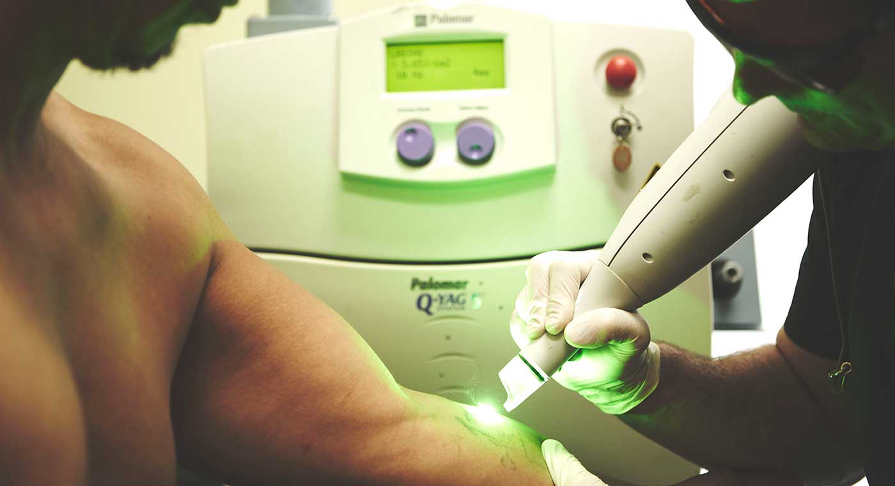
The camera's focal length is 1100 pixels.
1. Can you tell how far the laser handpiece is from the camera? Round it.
0.72 m.
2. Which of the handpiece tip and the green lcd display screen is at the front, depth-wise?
The handpiece tip.
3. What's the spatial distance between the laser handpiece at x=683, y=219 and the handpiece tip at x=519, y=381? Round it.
0.16 m.
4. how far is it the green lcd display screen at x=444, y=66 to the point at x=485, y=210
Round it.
0.13 m.
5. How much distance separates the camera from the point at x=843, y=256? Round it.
0.81 m.
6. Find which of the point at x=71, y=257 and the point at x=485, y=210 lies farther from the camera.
The point at x=485, y=210.
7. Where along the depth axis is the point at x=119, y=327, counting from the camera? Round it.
0.64 m.
